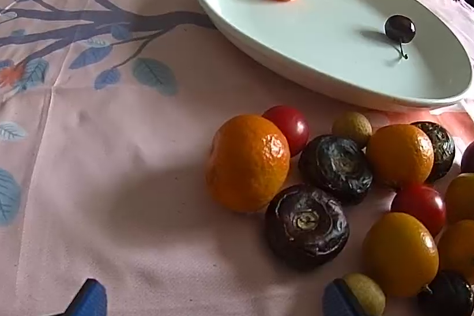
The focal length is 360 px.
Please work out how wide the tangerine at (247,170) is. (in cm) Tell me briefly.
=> Around 3.6 centimeters, I'd say.
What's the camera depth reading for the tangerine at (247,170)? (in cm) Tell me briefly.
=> 15.1 centimeters or so.
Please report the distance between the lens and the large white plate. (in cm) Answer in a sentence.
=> The large white plate sits about 26.8 centimeters away.
